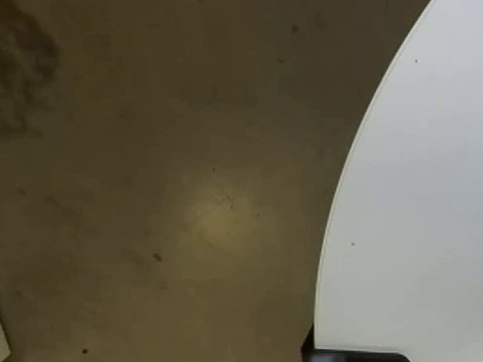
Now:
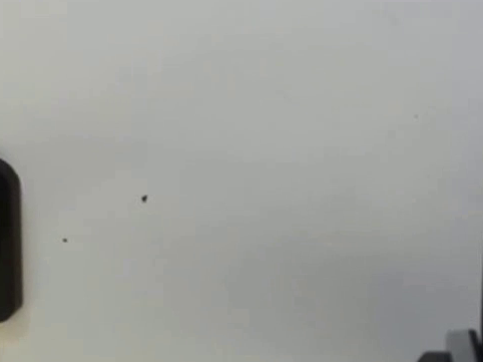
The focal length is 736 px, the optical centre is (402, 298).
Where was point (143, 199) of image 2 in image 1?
out of view
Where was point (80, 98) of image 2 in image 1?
[441, 320]
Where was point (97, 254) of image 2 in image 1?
out of view
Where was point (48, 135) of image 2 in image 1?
[425, 339]
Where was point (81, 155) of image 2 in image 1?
[443, 347]
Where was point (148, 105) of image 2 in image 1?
[478, 318]
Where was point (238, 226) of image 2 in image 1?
out of view
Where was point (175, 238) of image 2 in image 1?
out of view
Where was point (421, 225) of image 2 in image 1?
out of view
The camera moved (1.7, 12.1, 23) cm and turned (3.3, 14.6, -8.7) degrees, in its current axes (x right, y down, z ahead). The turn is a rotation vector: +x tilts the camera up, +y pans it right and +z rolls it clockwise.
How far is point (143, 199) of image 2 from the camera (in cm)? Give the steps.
In image 1: out of view, so can't triangulate
Depth by eye: about 31.5 cm
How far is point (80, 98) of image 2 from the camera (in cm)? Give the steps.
In image 1: (441, 320)
Lens distortion: small
Without the rotation = (441, 320) rotated by (-3.3, -14.6, 8.7) degrees = (245, 355)
Parallax in y = 355 - 98 = 257 px
Pixels from centre = 355 - 298 = 57 px
Depth = (focal length * move down - pixels from centre * move ahead) / parallax = (736 * 12.1 - 57 * 23) / 257 = (8905.6 - 1311) / 257 = 7594.6 / 257 = 29.6 cm
